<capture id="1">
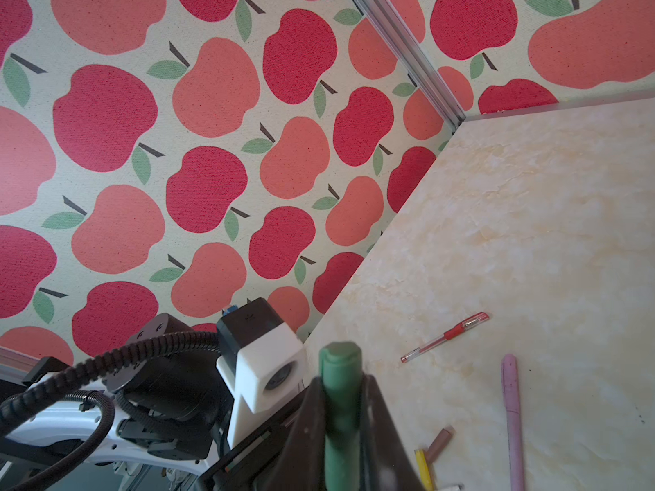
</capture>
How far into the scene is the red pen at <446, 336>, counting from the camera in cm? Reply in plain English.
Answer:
40.4 centimetres, roughly.
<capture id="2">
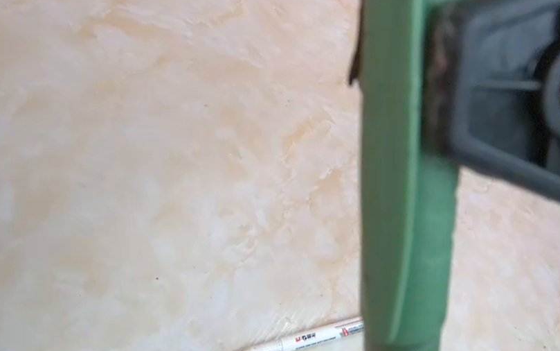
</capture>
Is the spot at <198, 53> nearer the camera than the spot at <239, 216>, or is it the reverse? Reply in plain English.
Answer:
Pretty sure it's the spot at <239, 216>.
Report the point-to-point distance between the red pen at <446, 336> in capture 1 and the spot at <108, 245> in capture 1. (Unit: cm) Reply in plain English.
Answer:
Roughly 66.9 centimetres in a straight line.
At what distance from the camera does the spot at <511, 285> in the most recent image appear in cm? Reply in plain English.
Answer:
It's about 42.8 centimetres away.
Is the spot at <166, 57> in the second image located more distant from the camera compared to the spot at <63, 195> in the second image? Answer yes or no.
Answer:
yes
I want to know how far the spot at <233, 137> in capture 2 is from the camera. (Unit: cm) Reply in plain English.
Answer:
I'd say 42.1 centimetres.
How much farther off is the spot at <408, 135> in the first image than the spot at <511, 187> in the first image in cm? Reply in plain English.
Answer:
It's 26.0 centimetres deeper.
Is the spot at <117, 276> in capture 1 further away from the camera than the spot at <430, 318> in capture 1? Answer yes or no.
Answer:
yes
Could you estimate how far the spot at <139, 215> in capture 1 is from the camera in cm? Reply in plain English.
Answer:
I'd estimate 59.2 centimetres.
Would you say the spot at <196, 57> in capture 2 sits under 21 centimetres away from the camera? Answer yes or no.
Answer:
no
